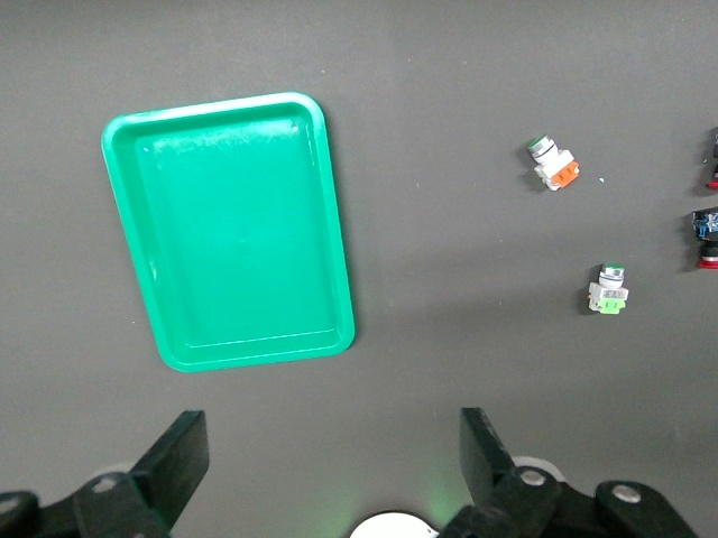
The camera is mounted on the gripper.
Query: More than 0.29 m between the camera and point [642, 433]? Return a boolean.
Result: true
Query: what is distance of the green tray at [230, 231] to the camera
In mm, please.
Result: around 560 mm
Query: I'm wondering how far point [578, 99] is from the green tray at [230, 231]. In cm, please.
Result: around 46.0 cm
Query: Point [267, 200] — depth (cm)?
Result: around 55.0 cm
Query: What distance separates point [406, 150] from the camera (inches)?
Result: around 21.1 in
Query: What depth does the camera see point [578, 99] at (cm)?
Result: around 52.1 cm
